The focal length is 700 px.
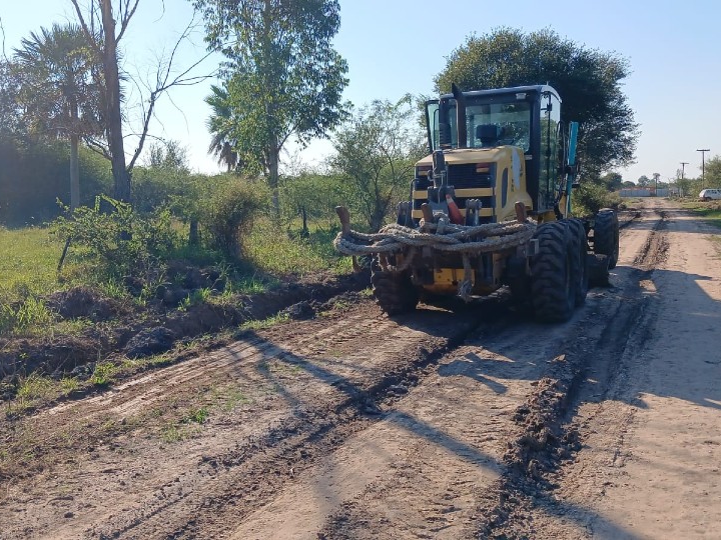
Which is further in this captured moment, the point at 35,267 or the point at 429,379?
the point at 35,267

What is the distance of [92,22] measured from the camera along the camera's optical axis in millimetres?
14633

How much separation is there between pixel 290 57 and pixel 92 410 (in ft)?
49.4

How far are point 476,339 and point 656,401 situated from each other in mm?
2811

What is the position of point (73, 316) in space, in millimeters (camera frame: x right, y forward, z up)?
(-4006, 9811, -650)

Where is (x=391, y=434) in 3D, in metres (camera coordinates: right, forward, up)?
(0.25, 5.63, -1.32)

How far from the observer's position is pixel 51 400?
6.79 m

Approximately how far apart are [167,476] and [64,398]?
2463 mm

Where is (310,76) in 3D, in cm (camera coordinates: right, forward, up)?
(-141, 2006, 554)

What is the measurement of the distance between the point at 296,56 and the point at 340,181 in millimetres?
3795

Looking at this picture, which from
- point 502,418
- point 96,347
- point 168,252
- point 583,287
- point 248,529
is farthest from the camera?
point 168,252

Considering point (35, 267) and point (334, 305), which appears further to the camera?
point (35, 267)

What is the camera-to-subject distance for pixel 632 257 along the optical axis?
17.5m

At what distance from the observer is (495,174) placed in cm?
933

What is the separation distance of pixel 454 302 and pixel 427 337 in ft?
7.00

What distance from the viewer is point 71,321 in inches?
375

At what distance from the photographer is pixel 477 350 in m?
8.31

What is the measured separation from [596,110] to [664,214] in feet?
40.2

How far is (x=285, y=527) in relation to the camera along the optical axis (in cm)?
418

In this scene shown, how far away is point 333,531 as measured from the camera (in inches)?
162

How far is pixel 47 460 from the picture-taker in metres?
5.29

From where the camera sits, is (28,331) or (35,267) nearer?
(28,331)

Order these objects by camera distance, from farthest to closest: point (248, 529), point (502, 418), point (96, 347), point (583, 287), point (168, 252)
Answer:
1. point (168, 252)
2. point (583, 287)
3. point (96, 347)
4. point (502, 418)
5. point (248, 529)
